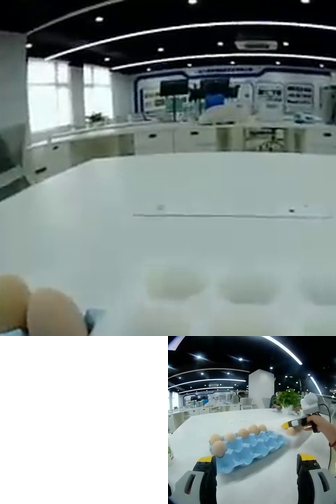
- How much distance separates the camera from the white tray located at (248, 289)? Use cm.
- Approximately 18 cm.
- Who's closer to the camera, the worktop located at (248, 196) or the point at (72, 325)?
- The point at (72, 325).
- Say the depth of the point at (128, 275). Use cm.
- Approximately 28 cm.
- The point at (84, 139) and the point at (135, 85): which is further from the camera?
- The point at (135, 85).
